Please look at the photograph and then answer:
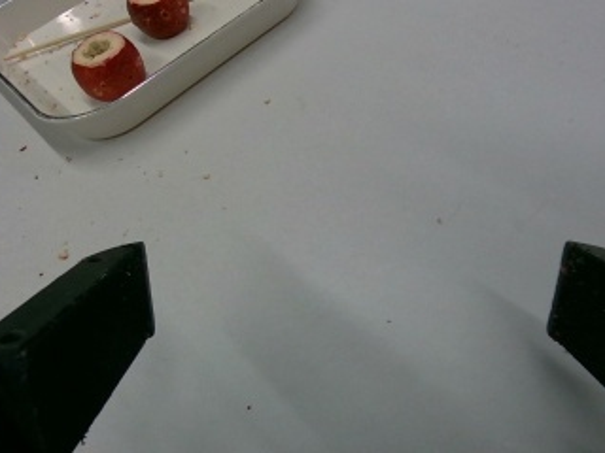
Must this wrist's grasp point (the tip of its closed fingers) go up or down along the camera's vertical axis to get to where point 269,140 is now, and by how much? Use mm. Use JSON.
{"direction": "up", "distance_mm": 41}

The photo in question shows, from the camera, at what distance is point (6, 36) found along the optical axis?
0.244m

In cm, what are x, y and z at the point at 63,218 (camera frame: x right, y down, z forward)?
(-9.3, -0.3, 16.1)

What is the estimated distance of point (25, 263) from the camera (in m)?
0.152

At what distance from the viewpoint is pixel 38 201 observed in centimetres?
17.0

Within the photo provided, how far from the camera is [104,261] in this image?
0.079 m

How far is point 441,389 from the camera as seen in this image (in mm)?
101

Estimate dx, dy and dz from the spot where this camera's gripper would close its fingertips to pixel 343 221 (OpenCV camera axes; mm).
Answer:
(2, -8, 23)

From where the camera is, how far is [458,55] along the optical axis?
0.170 metres

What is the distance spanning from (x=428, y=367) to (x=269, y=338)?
44 mm

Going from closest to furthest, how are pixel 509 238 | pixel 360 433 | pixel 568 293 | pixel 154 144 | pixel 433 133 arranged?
pixel 568 293 < pixel 360 433 < pixel 509 238 < pixel 433 133 < pixel 154 144

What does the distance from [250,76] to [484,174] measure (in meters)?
0.113

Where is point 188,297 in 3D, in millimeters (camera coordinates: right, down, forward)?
(-36, 22, 131)

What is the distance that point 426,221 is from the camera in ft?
0.422

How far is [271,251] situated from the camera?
0.439 ft

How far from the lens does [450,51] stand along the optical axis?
17.2 cm

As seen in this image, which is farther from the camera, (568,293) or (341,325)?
(341,325)

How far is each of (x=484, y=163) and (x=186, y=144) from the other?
11.6 centimetres

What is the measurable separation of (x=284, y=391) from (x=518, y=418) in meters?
0.057

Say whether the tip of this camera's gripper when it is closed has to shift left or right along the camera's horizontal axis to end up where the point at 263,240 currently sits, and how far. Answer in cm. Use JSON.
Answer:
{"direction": "left", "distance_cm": 2.4}

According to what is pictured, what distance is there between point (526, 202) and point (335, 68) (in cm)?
10.0

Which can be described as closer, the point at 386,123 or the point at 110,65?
the point at 386,123

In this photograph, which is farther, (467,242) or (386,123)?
(386,123)

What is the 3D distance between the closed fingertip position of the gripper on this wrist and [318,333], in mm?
25

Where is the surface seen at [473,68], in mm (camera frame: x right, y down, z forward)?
(69, -64, 164)

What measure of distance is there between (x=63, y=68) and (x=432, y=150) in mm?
197

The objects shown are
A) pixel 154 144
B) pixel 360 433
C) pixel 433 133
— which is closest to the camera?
pixel 360 433
